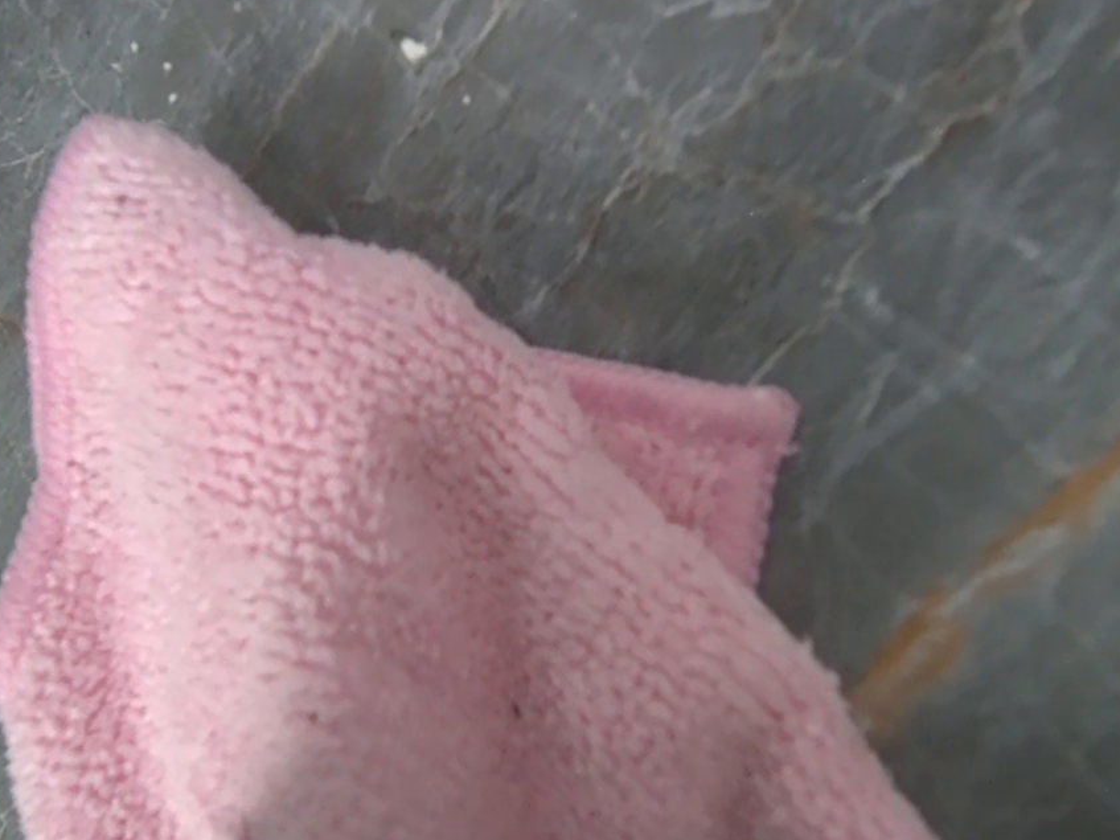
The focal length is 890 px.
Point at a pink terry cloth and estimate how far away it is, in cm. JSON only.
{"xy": [398, 675], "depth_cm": 9.2}
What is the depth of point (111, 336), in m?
0.109
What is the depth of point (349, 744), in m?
0.089
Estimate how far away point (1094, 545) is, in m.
0.084
